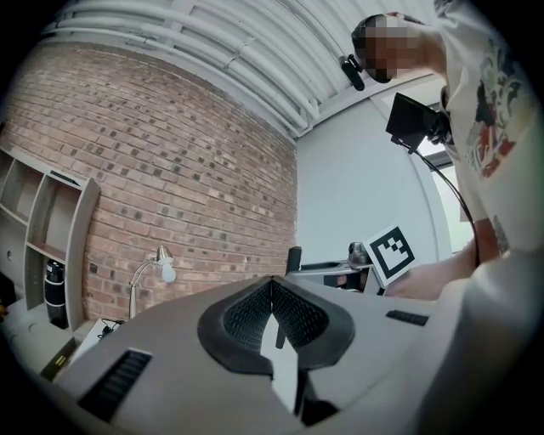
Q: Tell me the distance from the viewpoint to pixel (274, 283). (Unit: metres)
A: 0.099
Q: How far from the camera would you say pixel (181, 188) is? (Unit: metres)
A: 0.598
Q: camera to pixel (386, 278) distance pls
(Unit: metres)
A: 0.118
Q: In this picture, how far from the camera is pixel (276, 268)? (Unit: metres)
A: 0.969
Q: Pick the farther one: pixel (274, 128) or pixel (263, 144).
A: pixel (274, 128)
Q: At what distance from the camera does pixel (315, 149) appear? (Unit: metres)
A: 1.327
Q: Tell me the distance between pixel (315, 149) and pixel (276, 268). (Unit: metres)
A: 1.304
